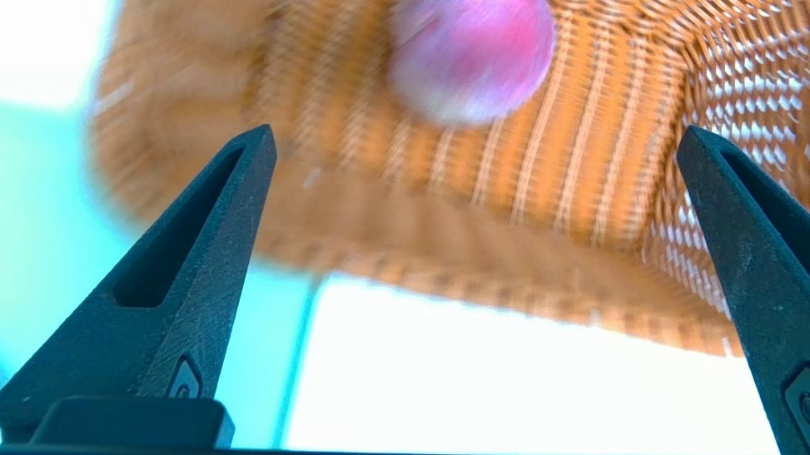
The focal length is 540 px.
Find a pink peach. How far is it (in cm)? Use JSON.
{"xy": [471, 37], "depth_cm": 21.9}
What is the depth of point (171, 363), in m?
0.071
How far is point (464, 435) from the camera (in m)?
0.291
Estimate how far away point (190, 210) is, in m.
0.092
